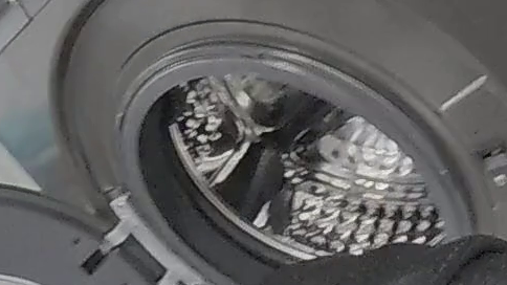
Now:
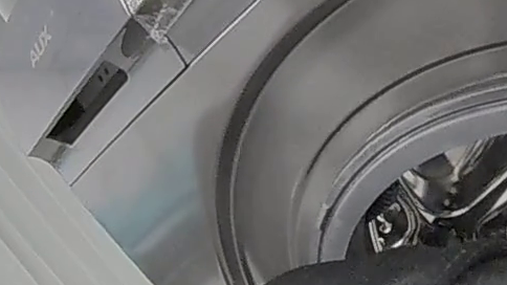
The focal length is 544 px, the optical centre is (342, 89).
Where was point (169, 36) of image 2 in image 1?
[19, 0]
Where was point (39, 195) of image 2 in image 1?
out of view
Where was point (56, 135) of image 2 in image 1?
out of view
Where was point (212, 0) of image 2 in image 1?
out of view
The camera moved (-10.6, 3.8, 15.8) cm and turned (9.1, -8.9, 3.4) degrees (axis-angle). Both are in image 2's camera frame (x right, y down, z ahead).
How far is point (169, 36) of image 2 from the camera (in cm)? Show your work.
Same point in image 1: (19, 0)
Lens distortion: too large to triangulate
Depth ≈ 28.9 cm
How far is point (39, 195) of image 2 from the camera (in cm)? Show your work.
Same point in image 1: out of view, so can't triangulate
Depth ≈ 144.3 cm
